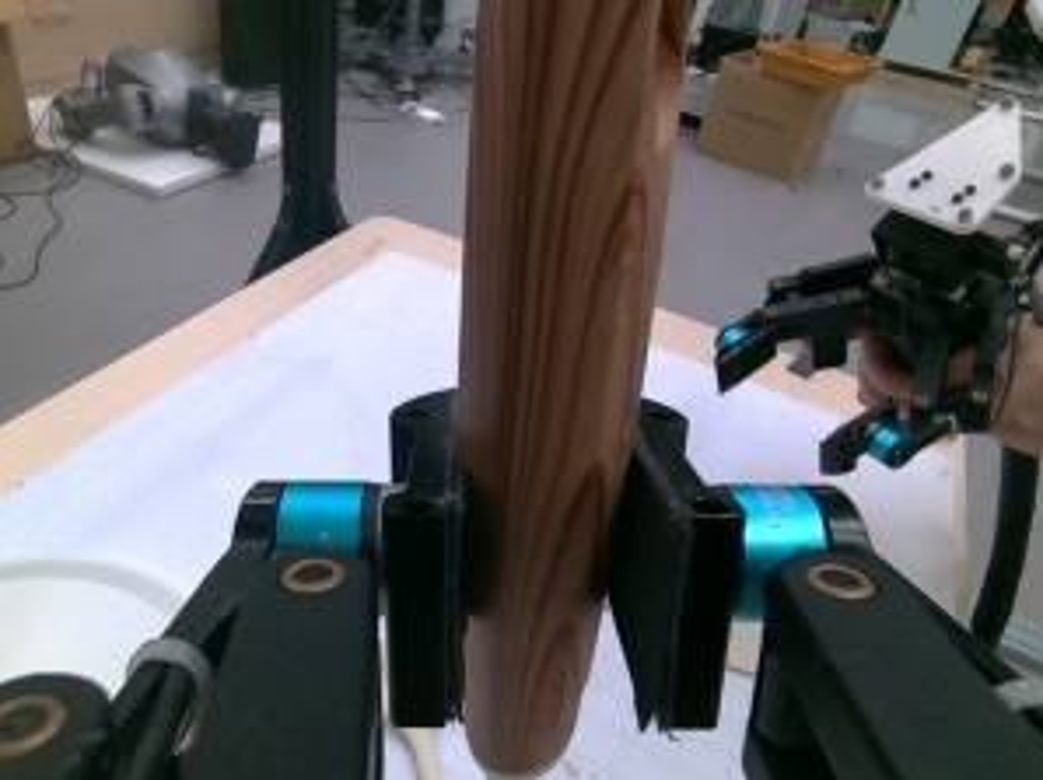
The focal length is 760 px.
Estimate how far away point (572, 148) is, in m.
0.069
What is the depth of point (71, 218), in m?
2.014
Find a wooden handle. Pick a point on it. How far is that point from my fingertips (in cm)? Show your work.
Where the fingertips would meet: pixel (529, 461), depth: about 11.2 cm
Wooden handle: pixel (579, 71), depth: about 6.6 cm
Forward = object depth - fingertip depth = 6.6 - 11.2 = -4.6 cm
Right of the fingertips: about 0.0 cm
Down from the fingertips: about -3.7 cm
Distance = sqrt(forward^2 + right^2 + down^2) = sqrt((-4.6)^2 + 0.0^2 + (-3.7)^2) = 5.9 cm
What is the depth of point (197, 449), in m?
0.475
